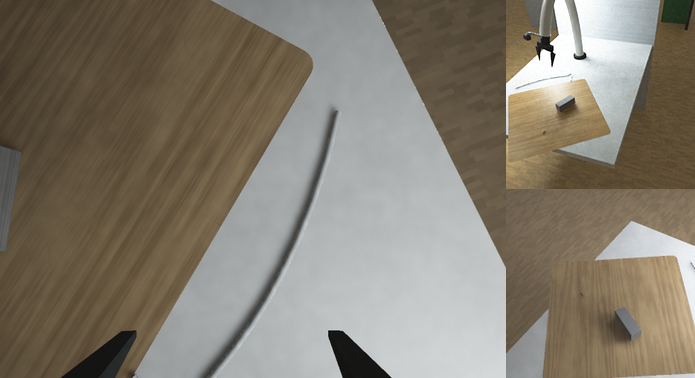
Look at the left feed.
Depth reading at the point at column 101, row 299? Round it.
=> 27 cm
Find out if the point at column 220, row 174 is farther than 40 cm from the camera
(yes/no)
=> no
how far is it the point at column 379, row 317 to the point at column 246, row 364
Round it.
=> 13 cm
For the log: distance between the point at column 101, row 299 and the point at column 364, row 305? Round it.
=> 24 cm
how far away is the point at column 249, row 10 from the camera in this shot
Round it.
=> 30 cm
camera to the point at column 424, row 338 distance pls
Round it.
=> 27 cm
Could you work out the distance between the point at column 249, row 10 and the point at column 424, row 338? Round it.
=> 36 cm
Where along the depth axis is the point at column 364, row 305, counting from the camera? Round it.
=> 27 cm
